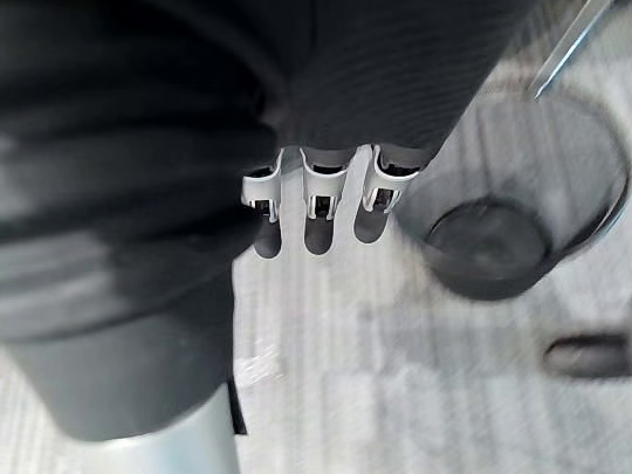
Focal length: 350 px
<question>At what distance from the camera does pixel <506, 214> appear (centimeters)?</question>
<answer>Looks like 55.4 centimeters.</answer>
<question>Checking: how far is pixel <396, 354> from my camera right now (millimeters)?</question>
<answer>554 millimeters or so.</answer>
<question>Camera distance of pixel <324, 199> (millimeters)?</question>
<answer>The camera is 156 millimeters from pixel <324, 199>.</answer>
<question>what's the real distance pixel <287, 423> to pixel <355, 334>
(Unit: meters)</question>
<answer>They're about 0.196 meters apart.</answer>
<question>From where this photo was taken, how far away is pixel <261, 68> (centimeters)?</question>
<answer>5.5 centimeters.</answer>
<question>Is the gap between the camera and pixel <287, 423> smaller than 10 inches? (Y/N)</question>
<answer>N</answer>
